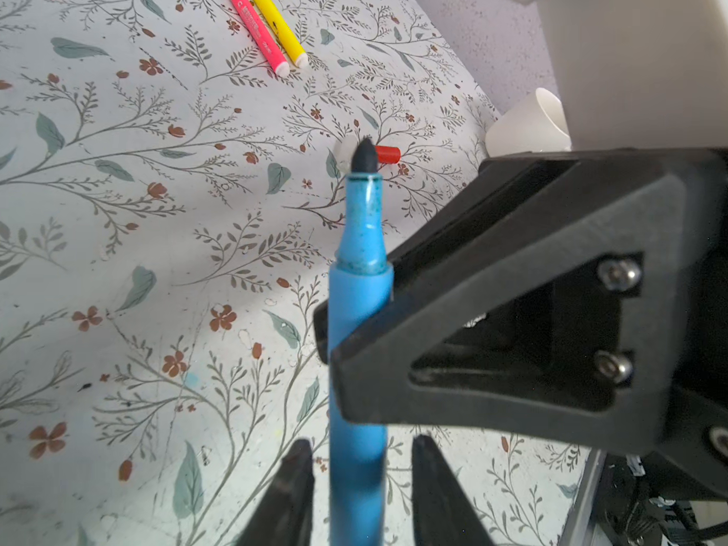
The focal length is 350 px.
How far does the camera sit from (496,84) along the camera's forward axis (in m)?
0.612

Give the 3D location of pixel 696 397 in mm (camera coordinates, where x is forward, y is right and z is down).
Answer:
(79, 74, 26)

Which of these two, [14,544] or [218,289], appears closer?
[14,544]

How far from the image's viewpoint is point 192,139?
0.879ft

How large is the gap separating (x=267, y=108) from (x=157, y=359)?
0.221 metres

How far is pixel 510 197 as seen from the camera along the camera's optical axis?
0.095 metres

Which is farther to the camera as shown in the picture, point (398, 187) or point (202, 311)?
point (398, 187)

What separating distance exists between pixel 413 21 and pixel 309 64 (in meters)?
0.281

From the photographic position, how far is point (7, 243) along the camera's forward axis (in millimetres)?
188

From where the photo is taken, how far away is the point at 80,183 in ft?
0.712

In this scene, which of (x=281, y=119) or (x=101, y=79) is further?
(x=281, y=119)

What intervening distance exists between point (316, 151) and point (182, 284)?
168mm

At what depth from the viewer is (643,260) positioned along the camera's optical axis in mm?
75

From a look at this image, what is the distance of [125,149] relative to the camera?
239 mm

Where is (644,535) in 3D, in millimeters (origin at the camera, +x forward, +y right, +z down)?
(325, 251, 218)

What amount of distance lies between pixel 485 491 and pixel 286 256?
0.737ft

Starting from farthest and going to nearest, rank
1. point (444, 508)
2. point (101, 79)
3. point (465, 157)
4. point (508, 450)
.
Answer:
1. point (465, 157)
2. point (508, 450)
3. point (101, 79)
4. point (444, 508)

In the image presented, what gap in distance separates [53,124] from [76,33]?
3.36 inches

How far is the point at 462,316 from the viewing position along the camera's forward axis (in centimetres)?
7.8

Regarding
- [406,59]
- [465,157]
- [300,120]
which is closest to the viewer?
[300,120]

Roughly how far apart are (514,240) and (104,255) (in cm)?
22.7

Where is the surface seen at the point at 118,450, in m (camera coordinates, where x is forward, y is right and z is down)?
(0.180, -0.121, 0.081)

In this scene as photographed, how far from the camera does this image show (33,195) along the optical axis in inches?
7.97
